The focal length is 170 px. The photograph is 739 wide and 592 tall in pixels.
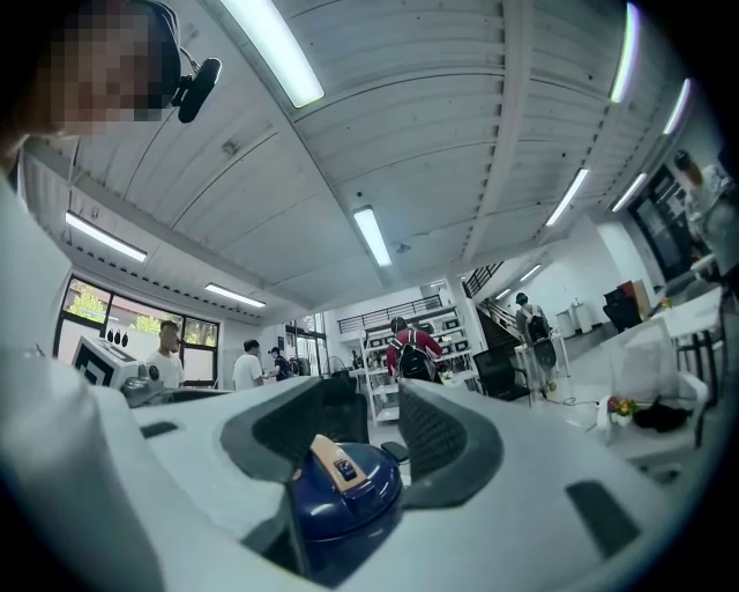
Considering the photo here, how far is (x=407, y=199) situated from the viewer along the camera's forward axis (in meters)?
1.911

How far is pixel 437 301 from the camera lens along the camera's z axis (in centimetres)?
454.6

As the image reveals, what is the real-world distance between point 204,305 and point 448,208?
16.699ft

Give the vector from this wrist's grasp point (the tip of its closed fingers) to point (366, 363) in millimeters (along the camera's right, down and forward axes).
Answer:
(130, 1180, 2903)

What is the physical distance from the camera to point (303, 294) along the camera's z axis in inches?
149.19

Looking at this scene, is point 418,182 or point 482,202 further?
point 482,202

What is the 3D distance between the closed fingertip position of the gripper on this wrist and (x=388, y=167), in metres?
1.942

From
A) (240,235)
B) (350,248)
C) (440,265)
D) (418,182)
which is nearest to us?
(418,182)

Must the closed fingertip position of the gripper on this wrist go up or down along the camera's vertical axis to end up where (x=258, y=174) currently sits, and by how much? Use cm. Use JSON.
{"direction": "up", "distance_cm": 116.8}

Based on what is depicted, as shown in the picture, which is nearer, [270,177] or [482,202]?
[270,177]

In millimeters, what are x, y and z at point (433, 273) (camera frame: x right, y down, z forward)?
(1594, -466, 3585)

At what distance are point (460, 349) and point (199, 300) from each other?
5.417m

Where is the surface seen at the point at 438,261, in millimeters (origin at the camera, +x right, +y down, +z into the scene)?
(1663, -703, 3482)

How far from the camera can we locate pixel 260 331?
437.4cm

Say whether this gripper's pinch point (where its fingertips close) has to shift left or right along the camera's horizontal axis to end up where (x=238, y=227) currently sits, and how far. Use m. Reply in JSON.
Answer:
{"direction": "left", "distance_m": 1.456}

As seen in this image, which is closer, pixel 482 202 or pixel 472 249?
pixel 482 202

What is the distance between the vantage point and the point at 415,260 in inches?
130.13

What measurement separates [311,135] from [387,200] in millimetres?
1088

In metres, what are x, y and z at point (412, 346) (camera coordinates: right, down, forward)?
(0.500, 0.484, 1.572)

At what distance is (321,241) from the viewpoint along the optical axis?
2.343 m

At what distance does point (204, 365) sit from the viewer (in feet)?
10.093

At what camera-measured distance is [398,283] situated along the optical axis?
375.6cm

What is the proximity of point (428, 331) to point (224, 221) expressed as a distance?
3.509 meters

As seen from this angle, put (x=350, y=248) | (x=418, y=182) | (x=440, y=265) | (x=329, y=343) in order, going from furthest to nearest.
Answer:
1. (x=329, y=343)
2. (x=440, y=265)
3. (x=350, y=248)
4. (x=418, y=182)

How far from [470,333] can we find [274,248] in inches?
141.51

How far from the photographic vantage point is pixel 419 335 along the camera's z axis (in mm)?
1647

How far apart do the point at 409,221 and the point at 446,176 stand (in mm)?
774
